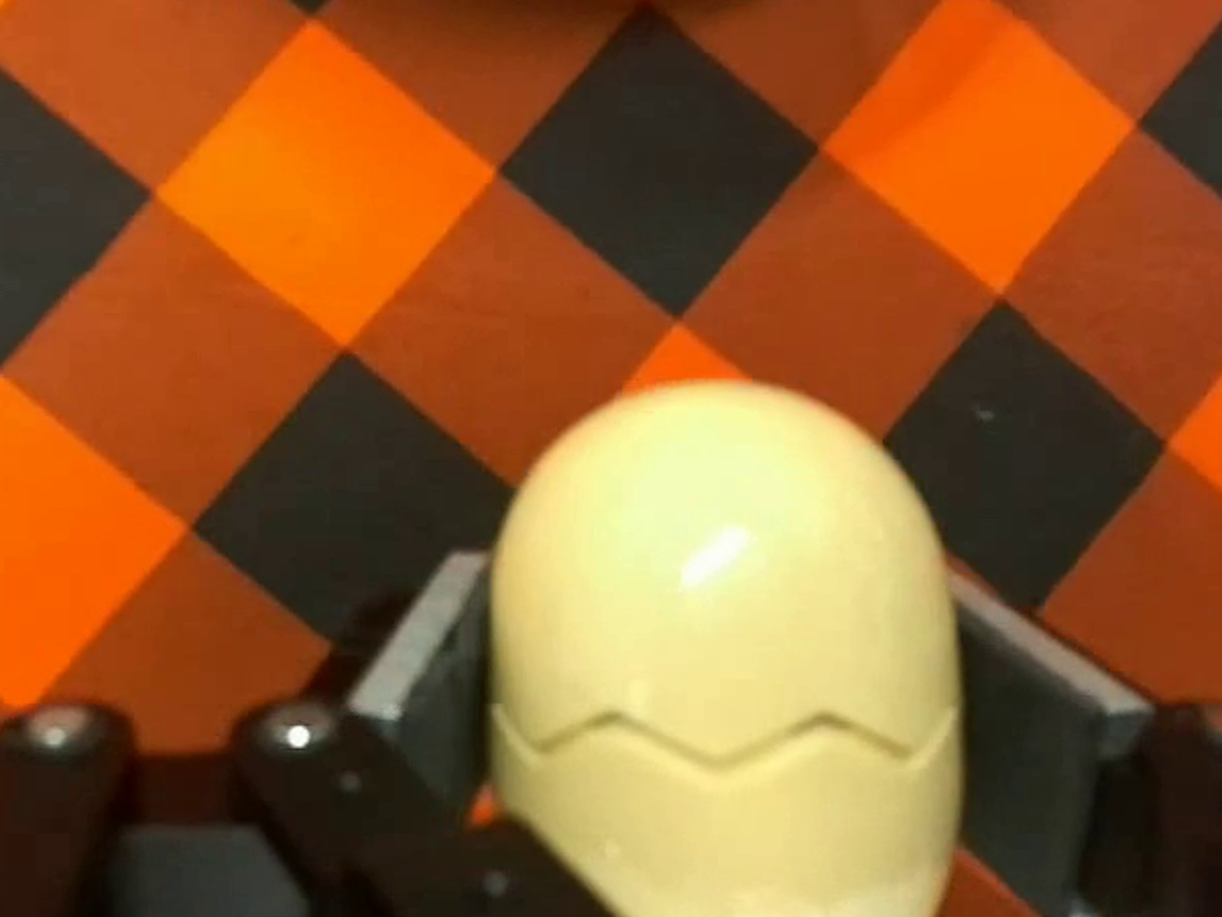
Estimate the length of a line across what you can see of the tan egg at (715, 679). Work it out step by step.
Physical size ~ 4.5 cm
Edge pixels: (491, 679), (956, 679)
Apparent size = 956 - 491 = 465 px
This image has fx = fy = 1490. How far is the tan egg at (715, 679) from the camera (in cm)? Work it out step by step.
Distance = focal length * physical size / apparent size = 1490 * 4.5 / 465 = 14.4 cm
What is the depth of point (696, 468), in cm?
14.2
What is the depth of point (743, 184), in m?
0.262
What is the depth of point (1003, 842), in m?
0.155
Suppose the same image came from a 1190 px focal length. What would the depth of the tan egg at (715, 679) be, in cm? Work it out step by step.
Distance = focal length * physical size / apparent size = 1190 * 4.5 / 465 = 11.5 cm
